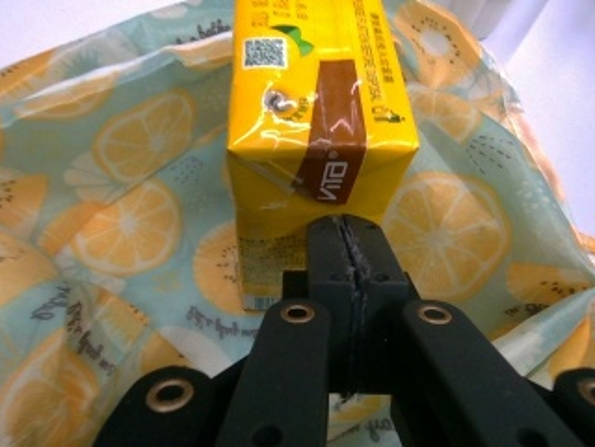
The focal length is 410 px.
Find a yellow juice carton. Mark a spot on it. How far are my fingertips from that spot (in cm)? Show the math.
Where the fingertips would meet: pixel (339, 250), depth ≈ 11.4 cm
Yellow juice carton: pixel (322, 133), depth ≈ 8.4 cm
Ahead = object depth - fingertip depth = 8.4 - 11.4 = -3.0 cm
Right of the fingertips ≈ -0.6 cm
Down from the fingertips ≈ -2.6 cm
Distance = √(ahead² + right² + down²) = √((-3.0)² + (-0.6)² + (-2.6)²) = 4.0 cm
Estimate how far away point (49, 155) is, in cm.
14.8
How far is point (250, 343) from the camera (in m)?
0.163
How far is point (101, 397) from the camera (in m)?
0.138
